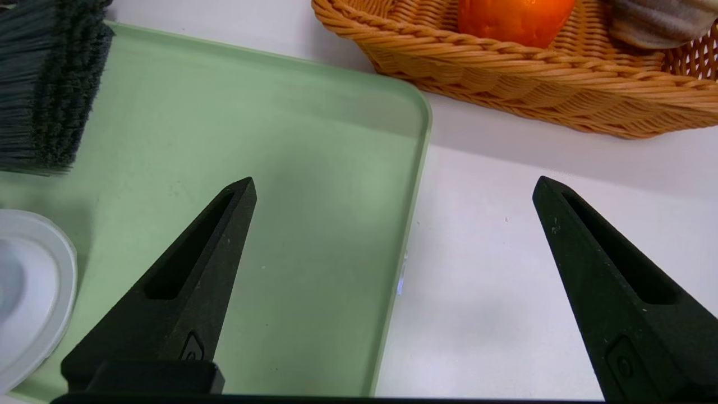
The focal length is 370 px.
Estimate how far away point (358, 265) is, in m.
0.244
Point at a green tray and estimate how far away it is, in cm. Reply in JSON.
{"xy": [215, 114], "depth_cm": 28.2}
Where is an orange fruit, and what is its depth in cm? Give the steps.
Pixel: (524, 21)
Edge pixels: (458, 23), (565, 23)
Apparent span = 565 − 458 = 107 px
Actual span ≈ 6.8 cm
Distance from the camera = focal length × actual span ÷ apparent span = 370 × 6.8 ÷ 107 = 23.5 cm
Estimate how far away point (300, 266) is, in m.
0.244
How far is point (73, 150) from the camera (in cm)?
26.7
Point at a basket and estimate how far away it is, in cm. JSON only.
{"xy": [589, 85], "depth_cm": 19.6}
